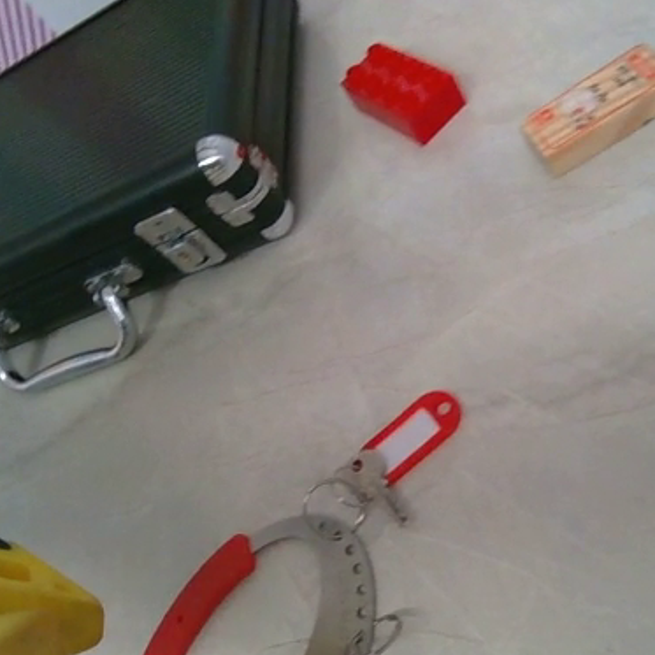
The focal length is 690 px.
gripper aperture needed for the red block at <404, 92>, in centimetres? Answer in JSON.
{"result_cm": 3.4}
